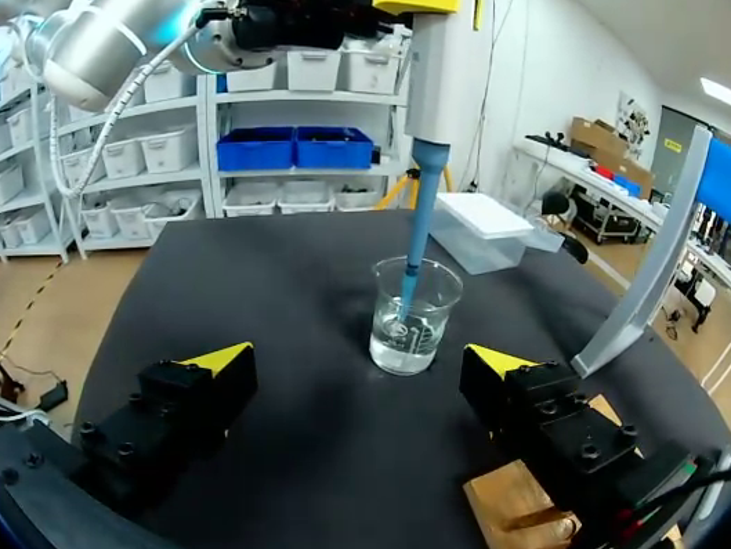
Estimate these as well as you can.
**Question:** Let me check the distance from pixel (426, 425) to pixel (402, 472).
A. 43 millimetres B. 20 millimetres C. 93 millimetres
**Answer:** A.

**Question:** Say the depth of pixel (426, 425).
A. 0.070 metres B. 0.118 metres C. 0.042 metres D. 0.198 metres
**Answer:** D.

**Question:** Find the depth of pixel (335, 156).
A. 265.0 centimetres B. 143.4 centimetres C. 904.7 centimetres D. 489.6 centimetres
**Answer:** B.

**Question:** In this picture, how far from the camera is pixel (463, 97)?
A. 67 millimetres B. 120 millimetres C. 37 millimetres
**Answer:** B.

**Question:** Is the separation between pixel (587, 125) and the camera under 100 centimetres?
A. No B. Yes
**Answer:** A.

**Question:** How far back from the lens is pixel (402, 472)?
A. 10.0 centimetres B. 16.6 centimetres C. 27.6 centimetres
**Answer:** B.

